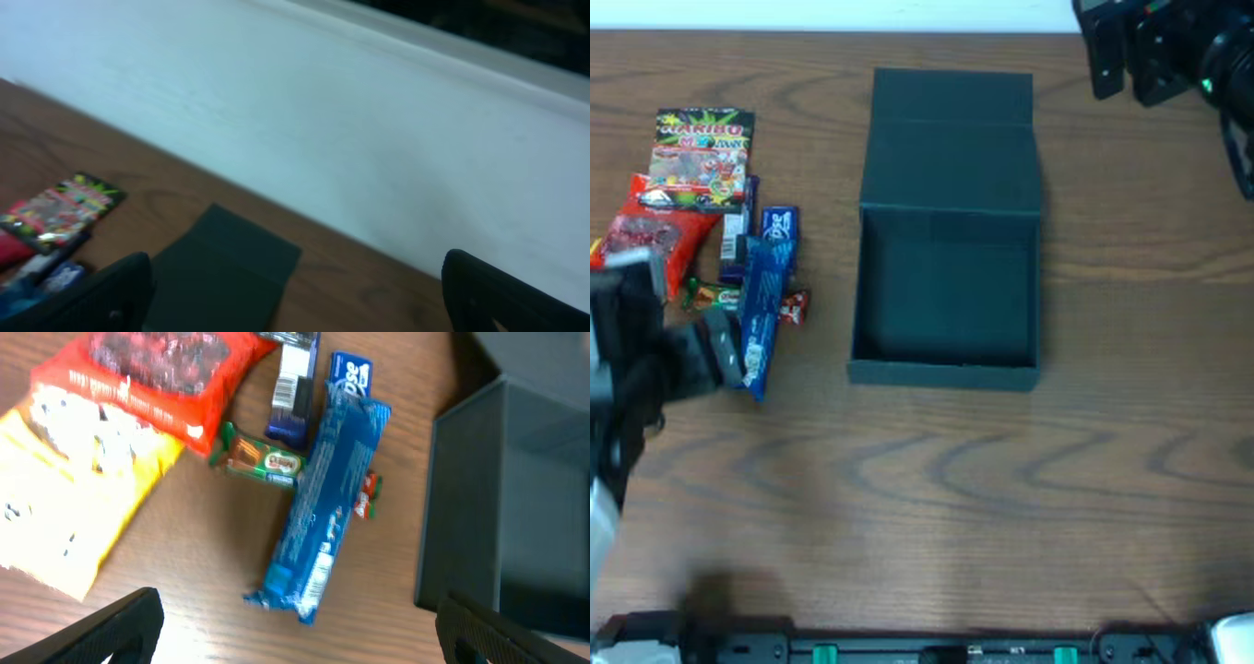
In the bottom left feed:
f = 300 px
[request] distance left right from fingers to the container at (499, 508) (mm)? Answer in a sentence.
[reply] The off-center distance of the container at (499, 508) from the gripper centerline is 139 mm to the right.
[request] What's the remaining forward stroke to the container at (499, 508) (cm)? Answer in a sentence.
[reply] To be level with the container at (499, 508), the gripper must still advance 11.0 cm.
